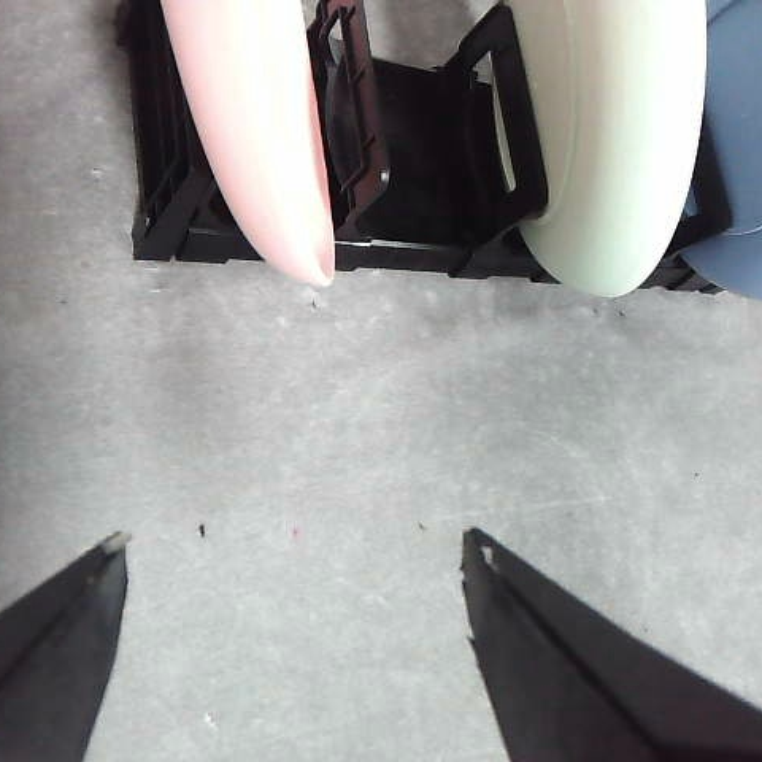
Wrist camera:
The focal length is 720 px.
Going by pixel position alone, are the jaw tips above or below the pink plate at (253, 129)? Below.
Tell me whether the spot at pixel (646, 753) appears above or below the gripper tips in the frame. Below.
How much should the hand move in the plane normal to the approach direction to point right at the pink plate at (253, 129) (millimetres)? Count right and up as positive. [-14, 66]
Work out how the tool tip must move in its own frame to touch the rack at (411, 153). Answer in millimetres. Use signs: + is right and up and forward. [62, 50, 305]
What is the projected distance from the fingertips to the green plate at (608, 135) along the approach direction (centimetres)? 16.9
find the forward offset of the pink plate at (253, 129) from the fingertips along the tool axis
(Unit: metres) 0.123
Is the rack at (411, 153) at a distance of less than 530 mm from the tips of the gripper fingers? Yes.
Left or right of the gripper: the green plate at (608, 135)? right
